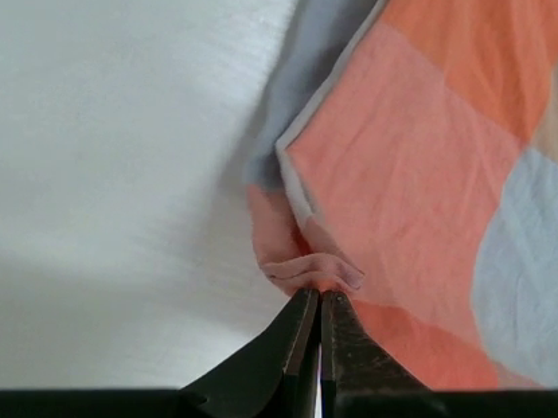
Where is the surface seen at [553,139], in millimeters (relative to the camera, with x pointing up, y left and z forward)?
(32, -125, 229)

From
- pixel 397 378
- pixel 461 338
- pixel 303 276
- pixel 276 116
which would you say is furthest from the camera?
pixel 461 338

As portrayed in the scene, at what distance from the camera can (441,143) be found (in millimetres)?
214

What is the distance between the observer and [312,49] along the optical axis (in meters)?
0.202

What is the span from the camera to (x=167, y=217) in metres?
0.197

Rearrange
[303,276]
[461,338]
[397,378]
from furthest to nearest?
[461,338] → [303,276] → [397,378]

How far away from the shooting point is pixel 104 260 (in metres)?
0.194

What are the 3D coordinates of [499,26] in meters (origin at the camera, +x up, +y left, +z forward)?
(0.076, -0.091, 0.212)

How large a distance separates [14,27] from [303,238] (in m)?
0.117

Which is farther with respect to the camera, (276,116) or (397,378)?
(276,116)

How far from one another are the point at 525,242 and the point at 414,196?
0.211ft

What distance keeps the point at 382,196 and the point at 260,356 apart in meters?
0.127

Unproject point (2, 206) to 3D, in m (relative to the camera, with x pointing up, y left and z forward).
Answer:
(0.001, 0.091, 0.184)

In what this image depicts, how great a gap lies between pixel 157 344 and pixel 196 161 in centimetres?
7.0

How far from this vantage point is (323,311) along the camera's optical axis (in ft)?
0.402

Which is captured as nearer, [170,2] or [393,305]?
[170,2]

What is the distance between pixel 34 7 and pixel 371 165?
126mm

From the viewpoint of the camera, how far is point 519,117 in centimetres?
22.2

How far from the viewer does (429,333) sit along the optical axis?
0.222 meters

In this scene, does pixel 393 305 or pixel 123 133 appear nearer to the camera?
pixel 123 133

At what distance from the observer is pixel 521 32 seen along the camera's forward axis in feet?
0.704

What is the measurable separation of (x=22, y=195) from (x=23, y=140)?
0.018 metres

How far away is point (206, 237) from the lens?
7.90 inches
